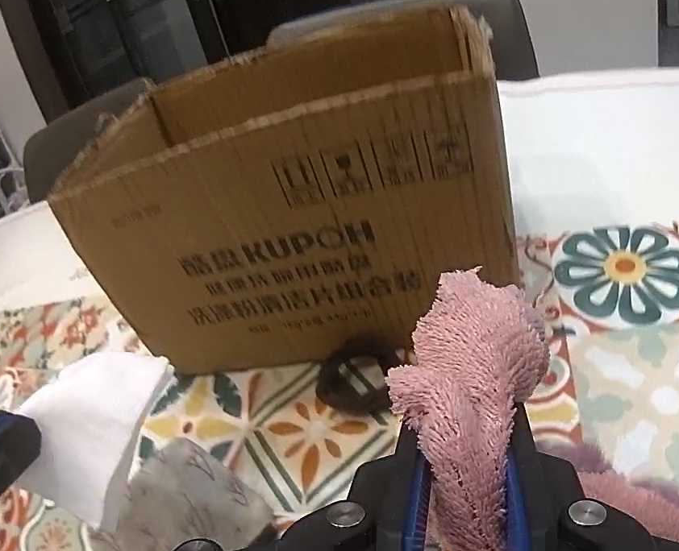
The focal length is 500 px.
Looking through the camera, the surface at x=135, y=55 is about 159.3 cm away.
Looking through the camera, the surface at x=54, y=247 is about 61.1 cm away.
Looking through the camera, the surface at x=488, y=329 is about 11.7 cm away.
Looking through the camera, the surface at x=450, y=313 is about 12.3 cm away.
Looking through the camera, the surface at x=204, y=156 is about 20.6 cm away.
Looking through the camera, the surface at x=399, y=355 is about 27.9 cm away.
